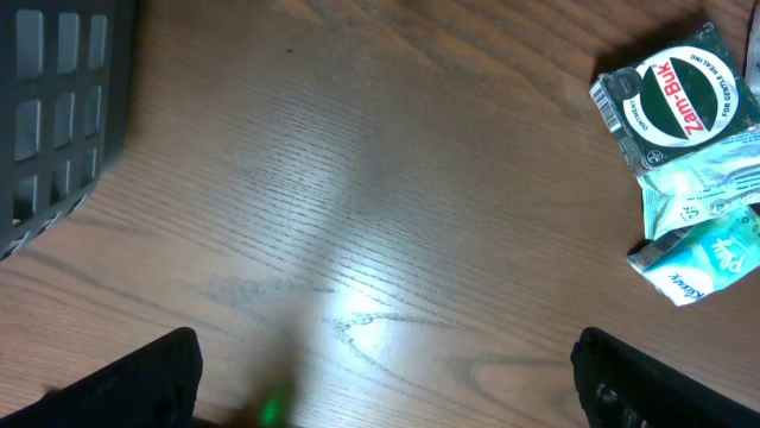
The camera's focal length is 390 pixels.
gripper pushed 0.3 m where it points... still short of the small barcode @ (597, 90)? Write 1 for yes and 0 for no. 0
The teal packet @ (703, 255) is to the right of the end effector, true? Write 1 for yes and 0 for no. 1
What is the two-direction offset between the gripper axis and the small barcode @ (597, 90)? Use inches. It's 5.1 in right and 1.5 in up.
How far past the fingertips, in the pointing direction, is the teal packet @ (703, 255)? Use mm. Around 145 mm forward.
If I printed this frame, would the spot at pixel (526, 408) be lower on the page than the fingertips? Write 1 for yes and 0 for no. 1.
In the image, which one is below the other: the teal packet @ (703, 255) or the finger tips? The finger tips appear below the teal packet @ (703, 255) in the image.
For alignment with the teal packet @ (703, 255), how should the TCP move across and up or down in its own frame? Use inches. You'd move 8.4 in right and 2.5 in down.
